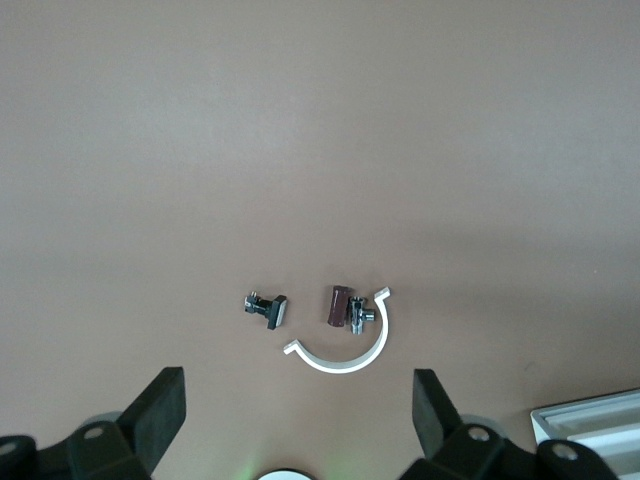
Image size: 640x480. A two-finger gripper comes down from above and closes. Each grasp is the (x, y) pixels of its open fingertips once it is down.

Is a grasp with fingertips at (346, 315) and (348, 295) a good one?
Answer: No

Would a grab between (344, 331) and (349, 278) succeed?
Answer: Yes

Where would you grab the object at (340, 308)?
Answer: [[326, 301], [374, 321]]

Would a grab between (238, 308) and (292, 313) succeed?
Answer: Yes

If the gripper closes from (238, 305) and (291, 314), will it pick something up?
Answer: Yes

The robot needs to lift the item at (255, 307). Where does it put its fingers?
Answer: [[244, 294], [286, 319]]

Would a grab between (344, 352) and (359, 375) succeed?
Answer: Yes

